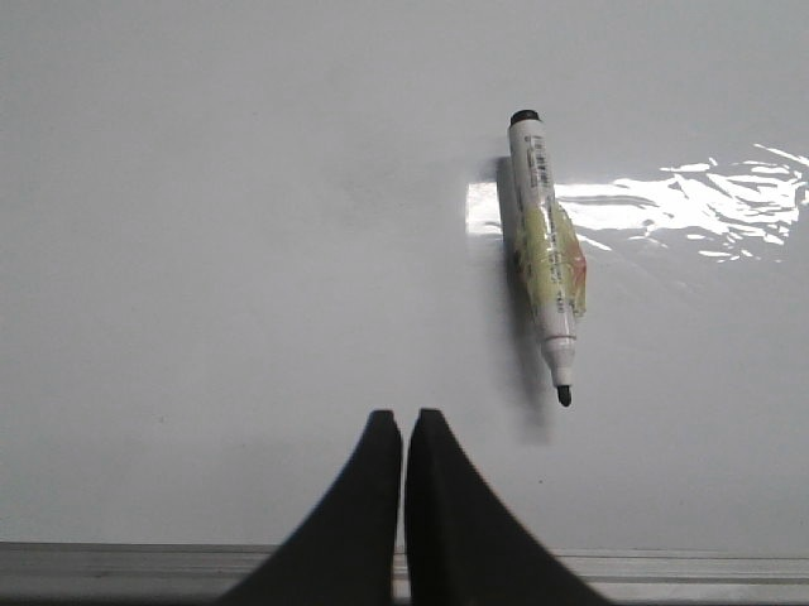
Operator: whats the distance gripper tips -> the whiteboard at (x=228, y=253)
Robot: I'd put it at 18.6 centimetres.
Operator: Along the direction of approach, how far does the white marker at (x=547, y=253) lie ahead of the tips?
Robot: About 14.2 centimetres.
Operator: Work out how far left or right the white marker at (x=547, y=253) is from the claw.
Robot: 6.0 centimetres right, roughly.
